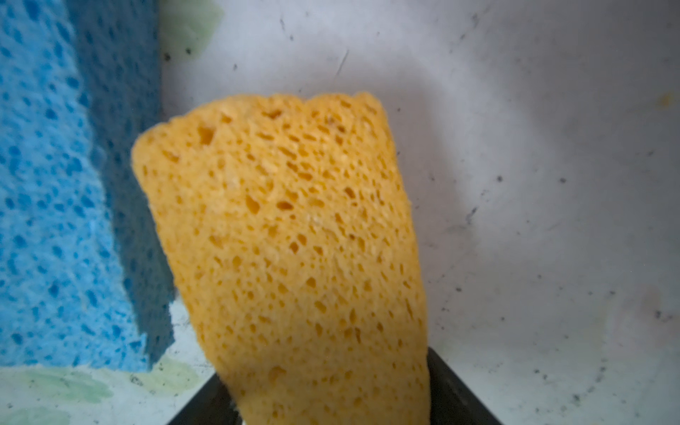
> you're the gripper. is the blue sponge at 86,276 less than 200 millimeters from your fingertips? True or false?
True
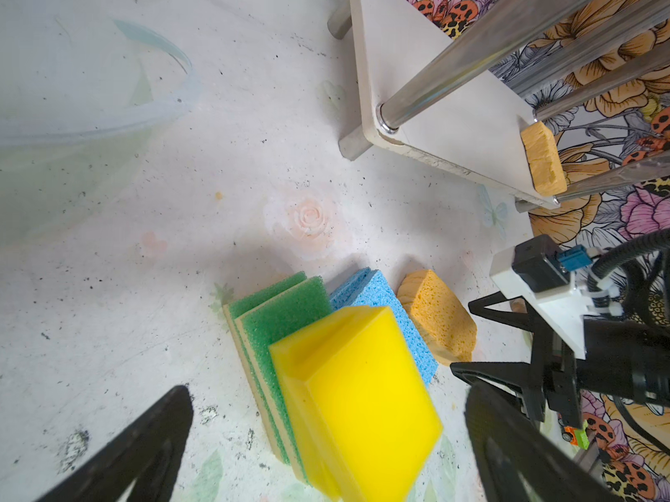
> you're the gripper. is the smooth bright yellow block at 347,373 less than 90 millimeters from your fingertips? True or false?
True
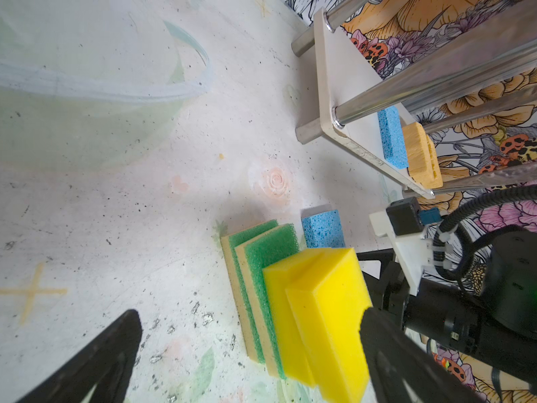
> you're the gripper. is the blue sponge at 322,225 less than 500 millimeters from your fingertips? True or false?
True
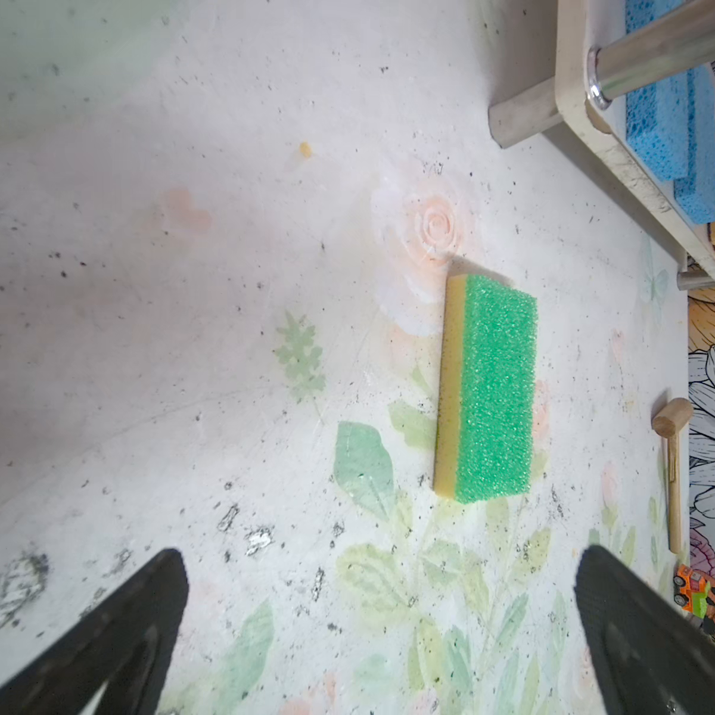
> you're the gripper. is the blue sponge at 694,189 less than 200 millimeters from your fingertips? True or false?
False
